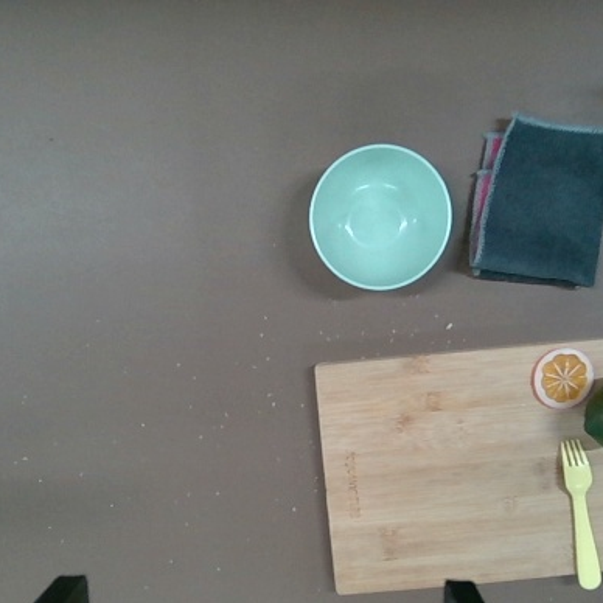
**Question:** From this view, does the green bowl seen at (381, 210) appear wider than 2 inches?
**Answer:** Yes

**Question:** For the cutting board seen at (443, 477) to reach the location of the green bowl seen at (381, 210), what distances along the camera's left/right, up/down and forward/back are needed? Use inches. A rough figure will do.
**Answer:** 3 left, 10 up, 2 back

